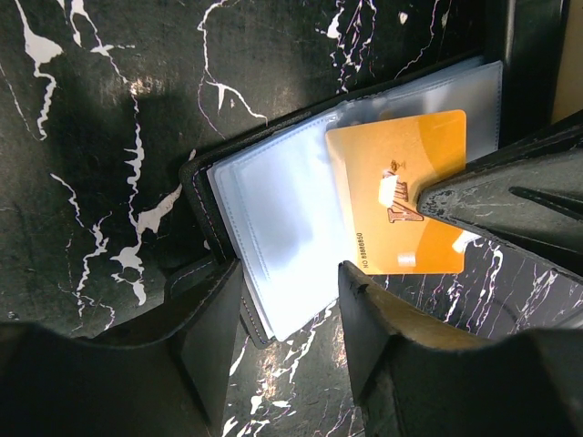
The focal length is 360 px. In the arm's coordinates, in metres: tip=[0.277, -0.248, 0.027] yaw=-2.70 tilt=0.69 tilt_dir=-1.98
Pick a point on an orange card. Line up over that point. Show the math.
Orange card: at (385, 161)
Where the gripper would land: (281, 261)
Gap right in the image ≈ 0.044 m
Gap up in the image ≈ 0.041 m
Image right, in the arm's axes = (cos(yaw), sin(yaw)) = (cos(-2.70), sin(-2.70)) = (-0.904, -0.427)
Image up, in the arm's axes = (-sin(yaw), cos(yaw)) = (0.427, -0.904)
Move = gap right × image right + gap up × image up = 0.044 × (-0.904, -0.427) + 0.041 × (0.427, -0.904) = (-0.022, -0.056) m
Goal = tip + move = (0.277, -0.248) + (-0.022, -0.056) = (0.255, -0.304) m
Length of the move = √((-0.022)² + (-0.056)²) = 0.060 m
Lined up already (within 0.02 m)? 0.060 ≥ 0.02, so no
